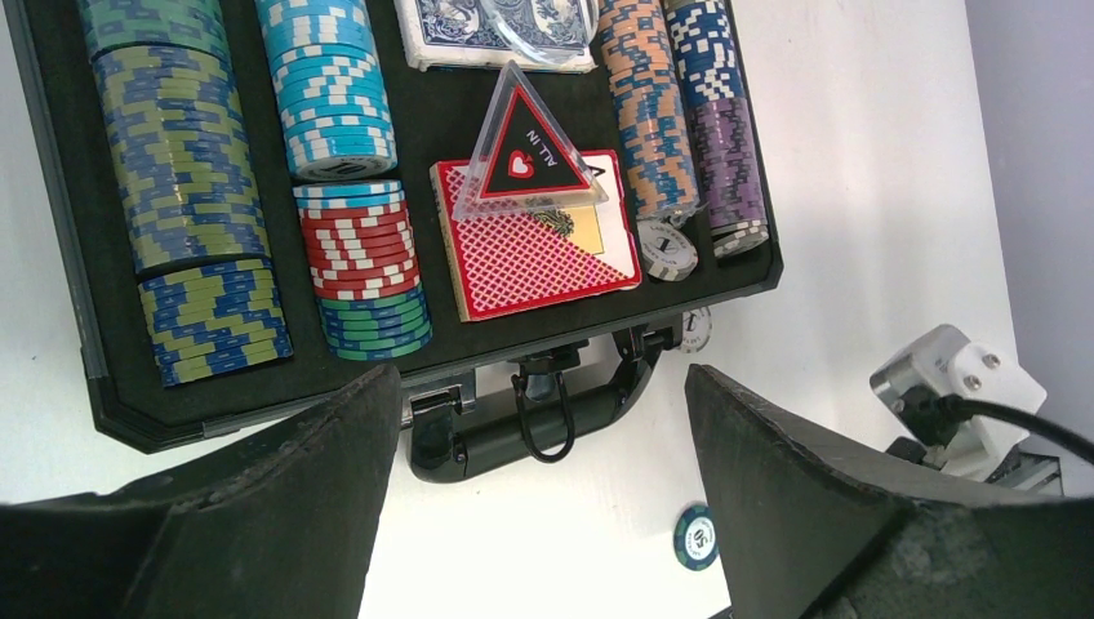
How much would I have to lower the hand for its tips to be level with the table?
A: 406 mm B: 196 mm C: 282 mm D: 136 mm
D
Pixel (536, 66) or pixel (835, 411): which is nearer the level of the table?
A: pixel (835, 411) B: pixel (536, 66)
A
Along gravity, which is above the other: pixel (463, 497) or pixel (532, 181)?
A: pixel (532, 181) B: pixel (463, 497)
A
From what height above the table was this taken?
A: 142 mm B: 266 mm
B
